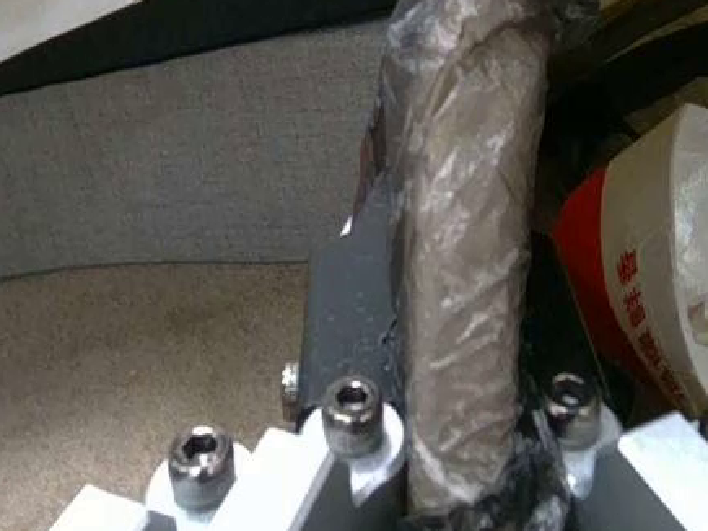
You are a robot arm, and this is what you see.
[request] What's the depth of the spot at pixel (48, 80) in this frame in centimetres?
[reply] Approximately 62.8cm.
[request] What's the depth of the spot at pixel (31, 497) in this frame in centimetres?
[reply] Approximately 58.1cm.
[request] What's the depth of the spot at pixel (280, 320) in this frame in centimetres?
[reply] Approximately 66.7cm.
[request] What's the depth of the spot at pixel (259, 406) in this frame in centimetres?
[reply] Approximately 61.1cm.
